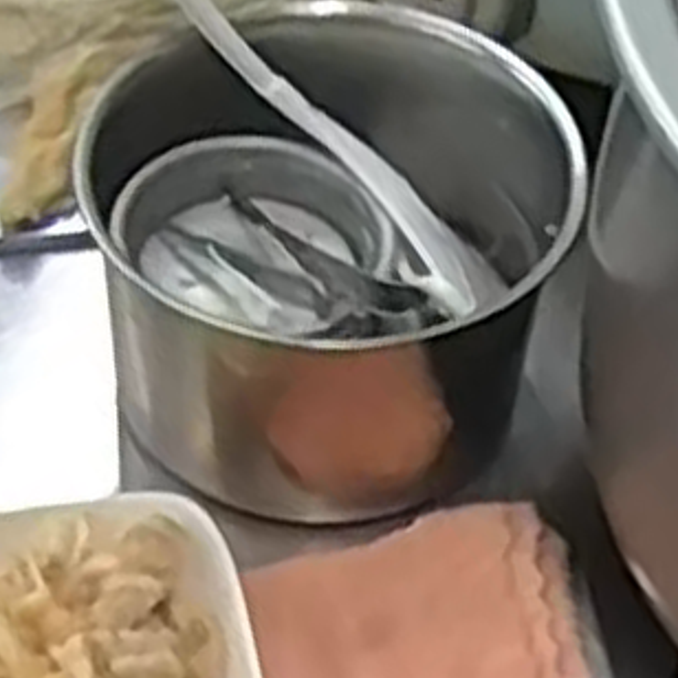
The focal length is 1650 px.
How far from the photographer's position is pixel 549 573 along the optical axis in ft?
2.176

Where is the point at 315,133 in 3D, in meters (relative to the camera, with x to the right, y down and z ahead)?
(-0.010, -0.086, 0.699)

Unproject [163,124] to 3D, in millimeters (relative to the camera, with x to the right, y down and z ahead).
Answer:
(-73, -89, 689)

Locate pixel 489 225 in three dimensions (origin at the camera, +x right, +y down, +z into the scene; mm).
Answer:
(66, -50, 748)

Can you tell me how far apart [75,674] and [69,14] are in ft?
1.300

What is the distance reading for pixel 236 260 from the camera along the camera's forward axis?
2.237 feet

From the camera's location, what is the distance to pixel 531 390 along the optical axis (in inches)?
28.68

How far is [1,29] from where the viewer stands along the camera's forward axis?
834 millimetres

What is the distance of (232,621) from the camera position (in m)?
0.602

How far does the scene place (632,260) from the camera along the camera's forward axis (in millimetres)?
590

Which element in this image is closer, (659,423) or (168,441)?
(659,423)

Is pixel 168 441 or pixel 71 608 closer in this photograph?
pixel 71 608

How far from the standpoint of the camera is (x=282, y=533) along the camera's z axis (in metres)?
0.676

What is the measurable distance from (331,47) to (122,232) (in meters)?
0.122

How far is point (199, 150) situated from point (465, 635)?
0.229 metres

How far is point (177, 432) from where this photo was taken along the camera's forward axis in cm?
70.5

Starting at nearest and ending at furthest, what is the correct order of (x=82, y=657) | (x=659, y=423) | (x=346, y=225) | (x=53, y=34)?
(x=82, y=657), (x=659, y=423), (x=346, y=225), (x=53, y=34)

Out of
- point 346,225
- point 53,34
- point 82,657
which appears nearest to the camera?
point 82,657

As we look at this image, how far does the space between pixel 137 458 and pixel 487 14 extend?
0.277m

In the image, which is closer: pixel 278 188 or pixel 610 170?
pixel 610 170

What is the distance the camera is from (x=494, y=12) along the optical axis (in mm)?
816

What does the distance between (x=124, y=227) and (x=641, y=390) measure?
0.726 ft

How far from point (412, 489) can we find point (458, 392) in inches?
1.84
